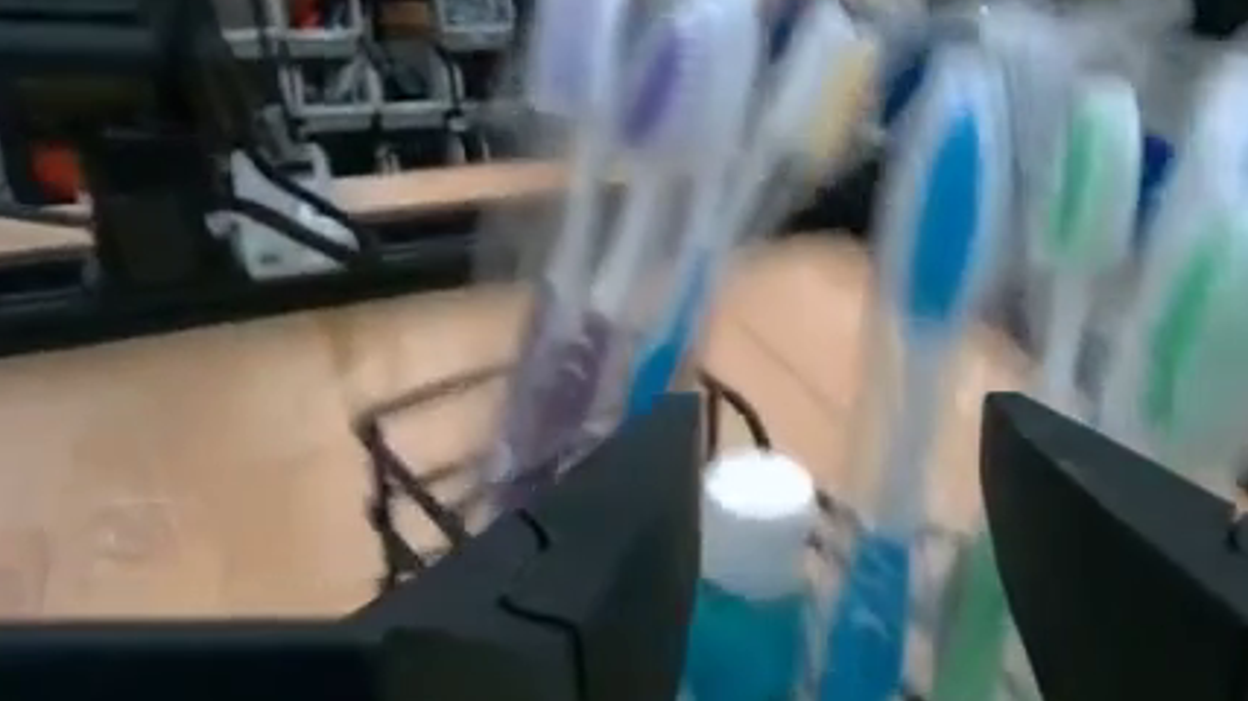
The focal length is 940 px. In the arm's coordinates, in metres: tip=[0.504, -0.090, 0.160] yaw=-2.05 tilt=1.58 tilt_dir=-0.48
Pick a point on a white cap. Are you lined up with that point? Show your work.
White cap: pixel (755, 492)
Spot straight below the gripper: below the picture
Gap right in the picture ≈ -0.009 m
Gap up in the picture ≈ 0.060 m
Picture right, in the arm's axes = (cos(yaw), sin(yaw)) = (cos(-2.05), sin(-2.05)) = (-0.461, -0.887)
Picture up, in the arm's axes = (-sin(yaw), cos(yaw)) = (0.887, -0.461)
Move = gap right · picture right + gap up · picture up = -0.009 · (-0.461, -0.887) + 0.060 · (0.887, -0.461) = (0.057, -0.020) m
New position = tip + move = (0.504, -0.090) + (0.057, -0.020) = (0.561, -0.110) m
Length of the move = √(0.057² + (-0.020)²) = 0.060 m
Lined up (within 0.02 m)? 0.060 ≥ 0.02, so no
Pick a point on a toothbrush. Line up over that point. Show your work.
Toothbrush: pixel (942, 200)
Spot straight below the gripper: below the picture
Gap right in the picture ≈ 0.009 m
Gap up in the picture ≈ 0.001 m
Picture right, in the arm's axes = (cos(yaw), sin(yaw)) = (cos(-2.05), sin(-2.05)) = (-0.461, -0.887)
Picture up, in the arm's axes = (-sin(yaw), cos(yaw)) = (0.887, -0.461)
Move = gap right · picture right + gap up · picture up = 0.009 · (-0.461, -0.887) + 0.001 · (0.887, -0.461) = (-0.003, -0.008) m
New position = tip + move = (0.504, -0.090) + (-0.003, -0.008) = (0.501, -0.098) m
Length of the move = √((-0.003)² + (-0.008)²) = 0.009 m
Lined up already (within 0.02 m)? 0.009 < 0.02, so yes
